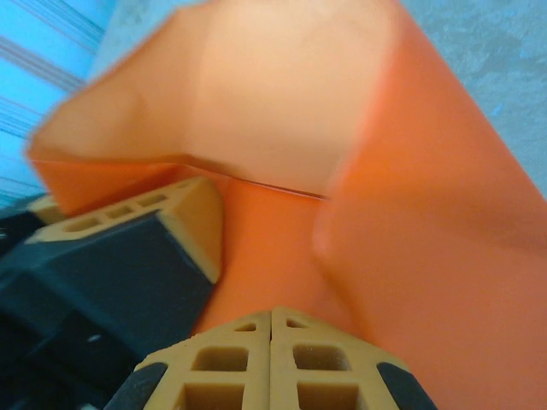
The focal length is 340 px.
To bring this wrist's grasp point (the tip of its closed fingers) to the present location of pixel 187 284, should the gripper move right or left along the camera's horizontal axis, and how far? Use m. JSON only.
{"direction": "left", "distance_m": 0.030}

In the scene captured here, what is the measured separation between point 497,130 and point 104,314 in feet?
0.835

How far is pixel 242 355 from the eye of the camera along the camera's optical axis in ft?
0.235

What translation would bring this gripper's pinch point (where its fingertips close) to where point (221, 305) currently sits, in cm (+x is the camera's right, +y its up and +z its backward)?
(-1.9, -0.3, -2.8)

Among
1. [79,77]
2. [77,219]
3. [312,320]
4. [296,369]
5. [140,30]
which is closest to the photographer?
[296,369]

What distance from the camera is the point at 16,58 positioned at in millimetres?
526

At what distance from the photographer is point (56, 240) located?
0.313 ft

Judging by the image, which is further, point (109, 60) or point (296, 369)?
point (109, 60)

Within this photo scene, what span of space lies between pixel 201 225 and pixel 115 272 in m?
0.033

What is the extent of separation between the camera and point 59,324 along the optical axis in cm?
9.3

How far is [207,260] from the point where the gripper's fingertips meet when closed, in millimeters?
37

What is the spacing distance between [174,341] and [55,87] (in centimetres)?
62.0

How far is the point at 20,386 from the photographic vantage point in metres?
0.091

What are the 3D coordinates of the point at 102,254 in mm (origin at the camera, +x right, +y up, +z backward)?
(-47, -15, -94)

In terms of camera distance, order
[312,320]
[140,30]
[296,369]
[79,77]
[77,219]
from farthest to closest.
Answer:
1. [79,77]
2. [140,30]
3. [77,219]
4. [312,320]
5. [296,369]

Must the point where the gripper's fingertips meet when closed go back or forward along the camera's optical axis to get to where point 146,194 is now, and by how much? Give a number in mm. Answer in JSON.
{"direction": "forward", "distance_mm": 28}

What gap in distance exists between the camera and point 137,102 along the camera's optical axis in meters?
0.112

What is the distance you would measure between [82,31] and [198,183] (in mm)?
628

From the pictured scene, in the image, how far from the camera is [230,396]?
0.198ft

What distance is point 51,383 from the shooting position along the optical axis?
9.5 centimetres

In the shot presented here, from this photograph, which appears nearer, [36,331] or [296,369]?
[296,369]

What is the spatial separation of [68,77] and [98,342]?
631 mm

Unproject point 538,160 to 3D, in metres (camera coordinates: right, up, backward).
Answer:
(0.169, 0.027, -0.211)

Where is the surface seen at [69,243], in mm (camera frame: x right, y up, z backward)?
(-56, -11, -93)

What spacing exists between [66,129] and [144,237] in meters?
0.042

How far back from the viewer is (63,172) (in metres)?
0.108

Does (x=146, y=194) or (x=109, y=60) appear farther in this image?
(x=109, y=60)
